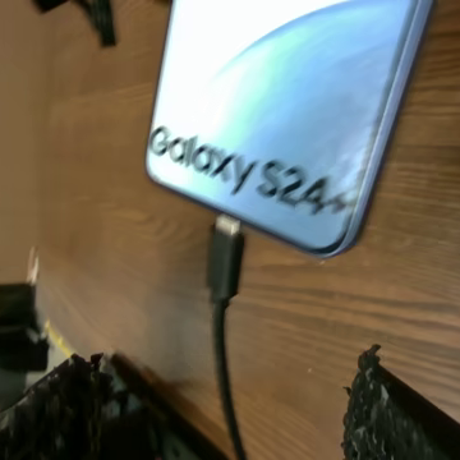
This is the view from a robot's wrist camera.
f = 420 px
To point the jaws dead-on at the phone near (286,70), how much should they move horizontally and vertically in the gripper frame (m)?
The gripper should go 0.013 m right and 0.064 m up.

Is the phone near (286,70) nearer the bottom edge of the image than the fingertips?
No.

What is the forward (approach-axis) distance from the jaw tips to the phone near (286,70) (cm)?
Close to 3.2 cm.

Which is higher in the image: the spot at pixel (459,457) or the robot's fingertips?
The robot's fingertips are higher in the image.

